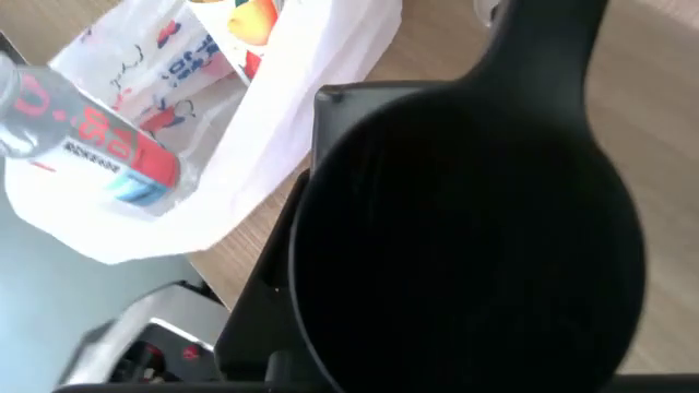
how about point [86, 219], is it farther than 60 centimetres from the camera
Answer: no
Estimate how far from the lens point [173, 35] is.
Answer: 33.6 centimetres
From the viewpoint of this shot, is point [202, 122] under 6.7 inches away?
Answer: no
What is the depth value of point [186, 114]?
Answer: 35.4 centimetres
